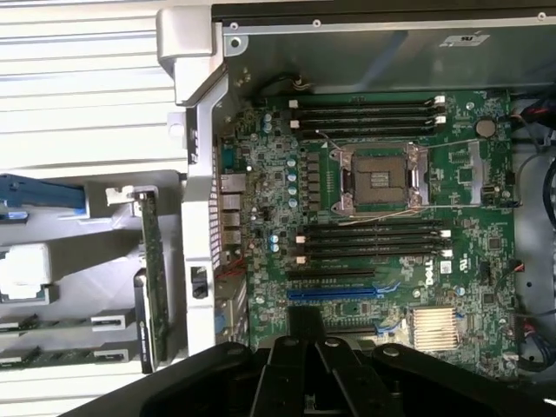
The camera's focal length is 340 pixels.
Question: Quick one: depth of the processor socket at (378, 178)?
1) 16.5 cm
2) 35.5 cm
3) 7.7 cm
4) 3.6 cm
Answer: 2) 35.5 cm

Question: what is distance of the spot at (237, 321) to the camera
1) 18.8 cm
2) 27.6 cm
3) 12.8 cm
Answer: 2) 27.6 cm

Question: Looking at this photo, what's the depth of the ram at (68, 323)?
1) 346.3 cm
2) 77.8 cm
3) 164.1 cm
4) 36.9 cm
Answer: 4) 36.9 cm

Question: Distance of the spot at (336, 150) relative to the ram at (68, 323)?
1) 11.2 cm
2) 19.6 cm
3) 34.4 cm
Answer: 3) 34.4 cm

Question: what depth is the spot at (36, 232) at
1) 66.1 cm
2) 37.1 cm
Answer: 2) 37.1 cm

